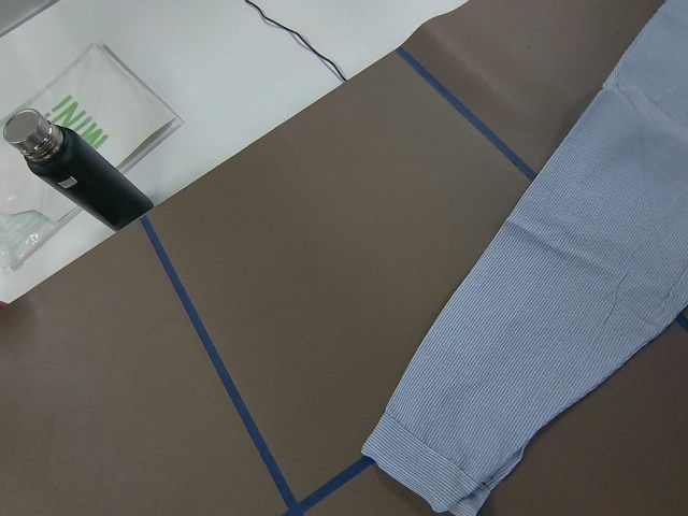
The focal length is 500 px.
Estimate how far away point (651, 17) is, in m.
0.600
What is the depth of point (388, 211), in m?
0.574
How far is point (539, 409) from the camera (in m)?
0.463
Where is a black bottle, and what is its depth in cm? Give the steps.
Location: (56, 153)
Edges: (57, 189), (93, 149)
Apparent size = sqrt((93 - 57)^2 + (189 - 149)^2) = 54 px
Physical size ≈ 6.5 cm
Depth = focal length * physical size / apparent size = 500 * 6.5 / 54 = 60.2 cm
